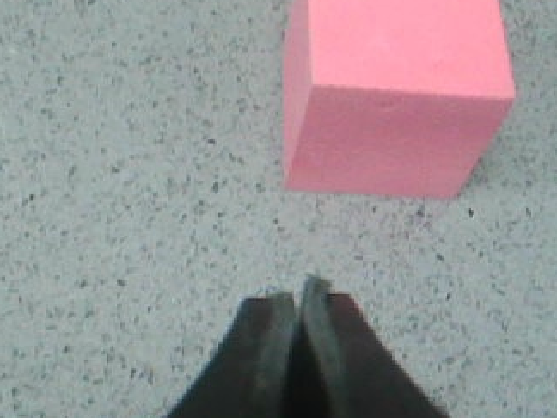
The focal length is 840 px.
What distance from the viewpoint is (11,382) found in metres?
0.24

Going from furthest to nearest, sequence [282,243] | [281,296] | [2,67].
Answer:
[2,67], [282,243], [281,296]

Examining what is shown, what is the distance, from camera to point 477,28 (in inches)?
9.73

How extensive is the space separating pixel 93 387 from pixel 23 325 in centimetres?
2.8

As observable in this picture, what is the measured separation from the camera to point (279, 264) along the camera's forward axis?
26.9 centimetres

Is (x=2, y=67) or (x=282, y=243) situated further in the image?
(x=2, y=67)

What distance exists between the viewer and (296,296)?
0.870 feet

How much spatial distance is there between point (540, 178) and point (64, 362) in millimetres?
171

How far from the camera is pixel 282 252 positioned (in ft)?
0.89

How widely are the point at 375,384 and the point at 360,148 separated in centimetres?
17.3

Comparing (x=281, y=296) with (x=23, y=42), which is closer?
(x=281, y=296)

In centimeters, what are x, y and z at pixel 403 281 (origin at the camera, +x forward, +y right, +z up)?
(27.2, 4.0, -2.3)

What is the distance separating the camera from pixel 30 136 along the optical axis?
0.28 m

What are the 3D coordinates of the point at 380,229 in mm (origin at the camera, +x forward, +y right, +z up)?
(280, 34, -7)

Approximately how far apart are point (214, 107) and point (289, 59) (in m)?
0.03

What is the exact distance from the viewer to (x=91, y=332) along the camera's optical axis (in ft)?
0.83

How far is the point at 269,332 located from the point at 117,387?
150 mm

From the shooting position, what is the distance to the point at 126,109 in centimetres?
29.1

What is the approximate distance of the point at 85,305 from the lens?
25.6cm

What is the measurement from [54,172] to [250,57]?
0.271 feet

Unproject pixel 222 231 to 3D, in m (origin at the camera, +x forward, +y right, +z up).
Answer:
(0.273, -0.018, -0.007)

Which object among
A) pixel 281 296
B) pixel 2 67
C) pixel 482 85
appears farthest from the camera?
pixel 2 67

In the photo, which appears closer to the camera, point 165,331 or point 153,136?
point 165,331
